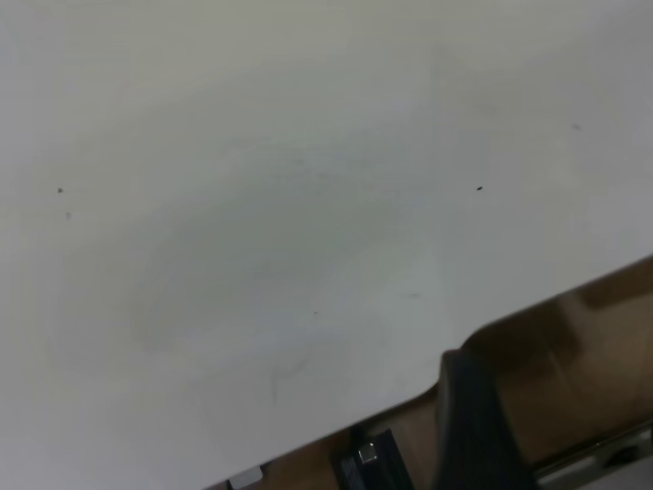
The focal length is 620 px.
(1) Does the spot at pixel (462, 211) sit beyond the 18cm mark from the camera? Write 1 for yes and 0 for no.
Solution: 1
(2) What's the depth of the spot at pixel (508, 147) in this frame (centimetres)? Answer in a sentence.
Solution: It's roughly 44.5cm from the lens.
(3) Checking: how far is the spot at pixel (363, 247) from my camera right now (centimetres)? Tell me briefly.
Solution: About 42.8cm from the camera.
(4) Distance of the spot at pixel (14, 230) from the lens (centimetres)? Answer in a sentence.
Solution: It's 43.9cm away.
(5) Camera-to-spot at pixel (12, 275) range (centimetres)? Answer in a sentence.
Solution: It's roughly 43.0cm from the lens.
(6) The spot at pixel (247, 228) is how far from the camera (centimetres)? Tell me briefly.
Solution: 43.4cm or so.
